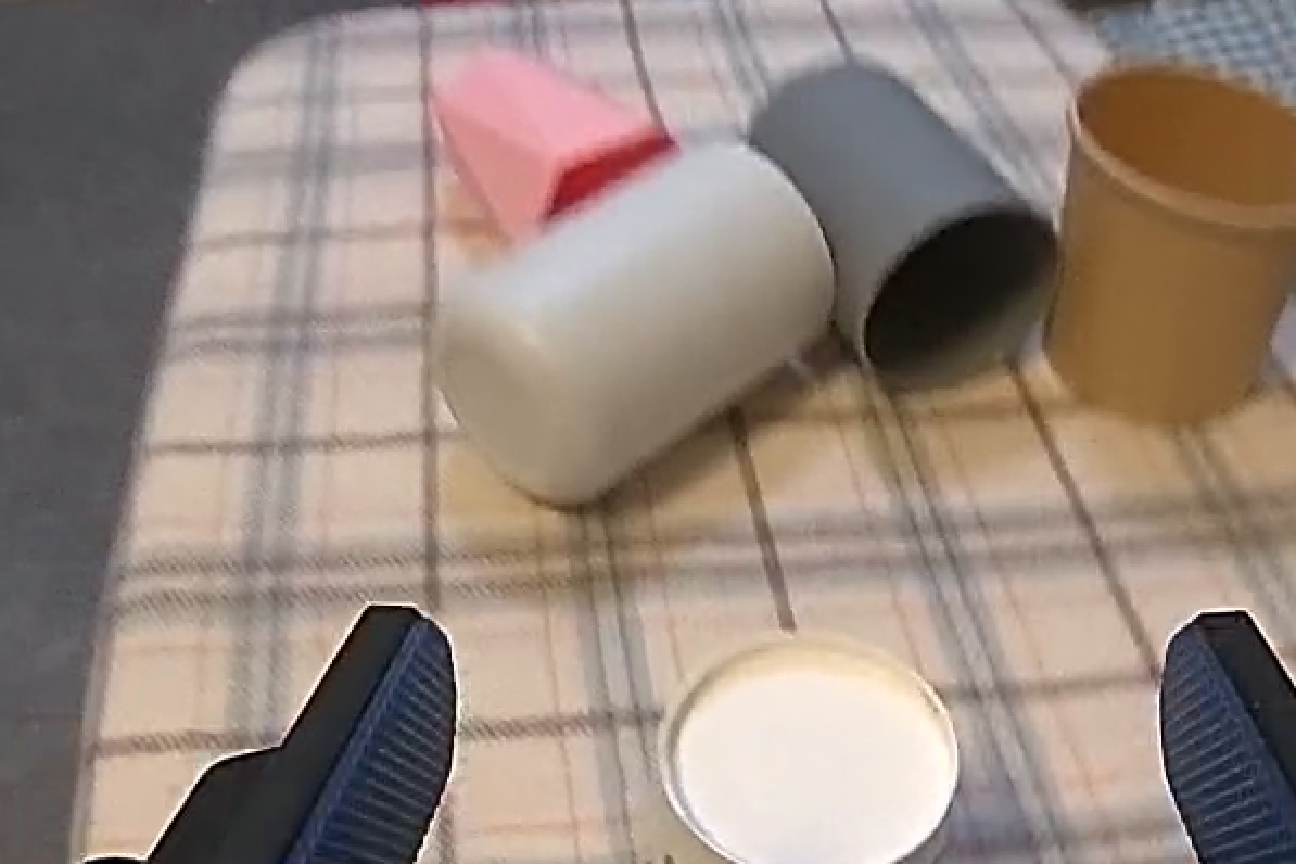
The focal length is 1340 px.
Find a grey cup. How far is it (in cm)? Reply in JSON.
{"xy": [921, 218], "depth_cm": 38.0}
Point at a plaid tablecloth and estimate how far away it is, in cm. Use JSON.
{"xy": [1008, 543], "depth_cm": 37.2}
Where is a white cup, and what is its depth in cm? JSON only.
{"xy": [634, 337], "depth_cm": 34.9}
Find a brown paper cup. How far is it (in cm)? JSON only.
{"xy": [1182, 239], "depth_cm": 36.4}
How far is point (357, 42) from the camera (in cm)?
57.3
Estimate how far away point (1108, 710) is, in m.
0.327
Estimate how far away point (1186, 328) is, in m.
0.386
